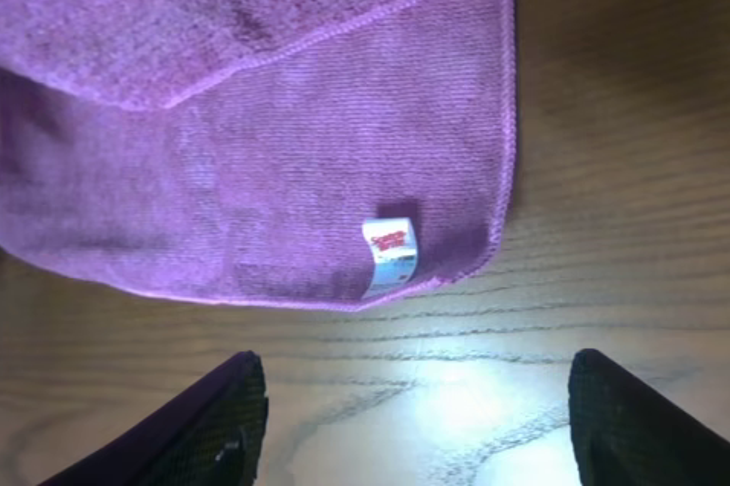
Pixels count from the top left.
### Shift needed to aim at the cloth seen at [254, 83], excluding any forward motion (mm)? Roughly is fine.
Left 73 mm; up 29 mm.

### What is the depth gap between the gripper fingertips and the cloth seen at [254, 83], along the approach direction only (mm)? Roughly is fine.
157 mm.

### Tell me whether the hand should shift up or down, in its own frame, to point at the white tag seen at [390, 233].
Down.

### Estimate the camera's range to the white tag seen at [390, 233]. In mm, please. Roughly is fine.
213 mm.

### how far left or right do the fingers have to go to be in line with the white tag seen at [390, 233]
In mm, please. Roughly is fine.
Left 10 mm.

